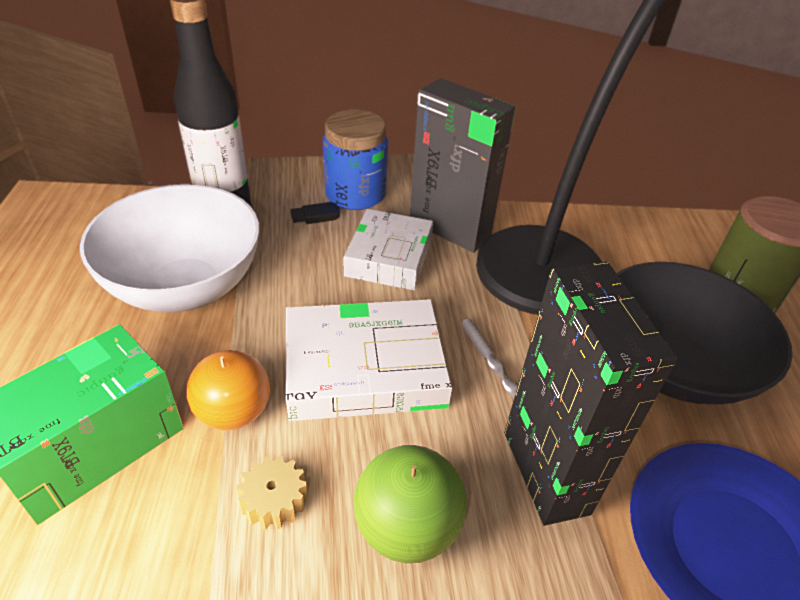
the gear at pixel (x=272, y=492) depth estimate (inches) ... 17.8
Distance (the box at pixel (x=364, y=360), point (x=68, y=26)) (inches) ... 126.7
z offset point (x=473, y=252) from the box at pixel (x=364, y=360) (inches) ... 6.0
